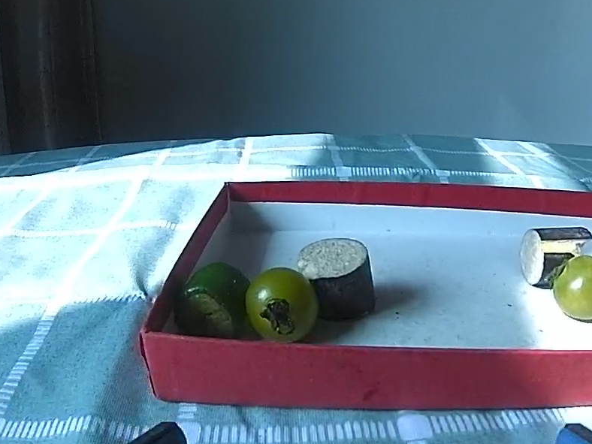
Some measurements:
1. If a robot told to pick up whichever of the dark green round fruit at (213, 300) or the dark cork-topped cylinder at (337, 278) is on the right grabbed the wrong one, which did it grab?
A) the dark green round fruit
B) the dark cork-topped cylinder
A
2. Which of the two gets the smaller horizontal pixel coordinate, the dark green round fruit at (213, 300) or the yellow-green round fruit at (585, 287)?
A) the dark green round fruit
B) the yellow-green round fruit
A
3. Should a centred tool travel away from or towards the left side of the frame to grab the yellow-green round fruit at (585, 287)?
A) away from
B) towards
A
